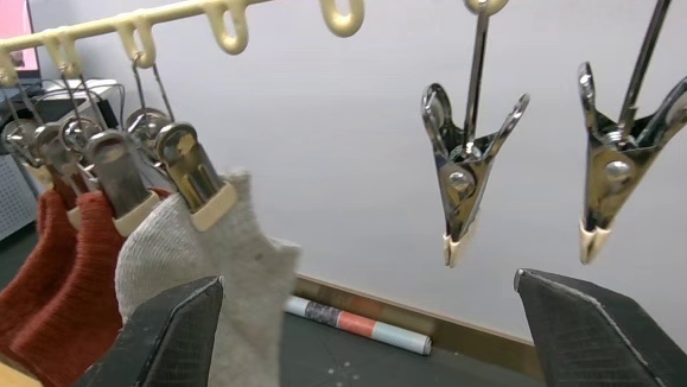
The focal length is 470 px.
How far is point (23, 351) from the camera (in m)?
0.186
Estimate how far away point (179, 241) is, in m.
0.190
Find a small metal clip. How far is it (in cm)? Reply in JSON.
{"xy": [192, 172], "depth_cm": 18.7}
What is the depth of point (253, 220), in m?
0.221
